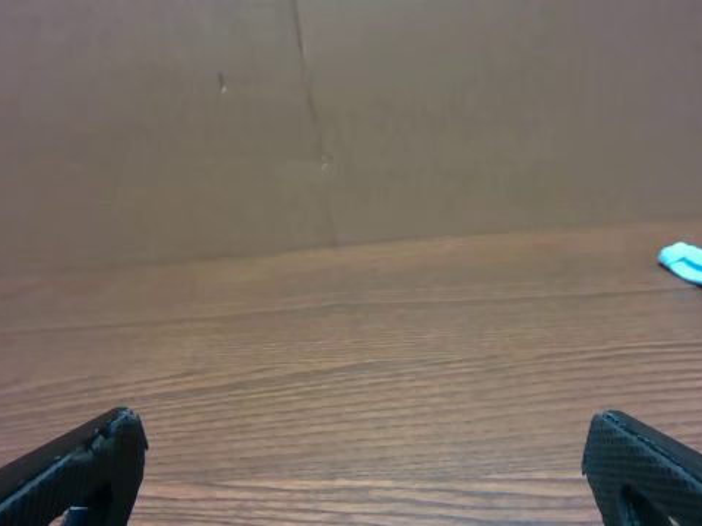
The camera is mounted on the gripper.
Estimate depth: the spot at x=73, y=339.
52.4 cm
Camera-to-spot at x=173, y=347 range?
48.2 cm
Give the depth of the spot at x=13, y=342 relative to the camera.
53.7 cm
How far are the spot at x=3, y=136 and the spot at x=13, y=342 from each other?
27.1 cm
depth of the spot at x=3, y=136
61.4 cm
What's the distance to the spot at x=70, y=34 from the camera position?
55.0 cm
What is the true 3D distance from the spot at x=173, y=347 to the spot at x=73, y=339?
13.1 cm
I'd like the distance from the camera to the spot at x=321, y=167.
60.0 cm
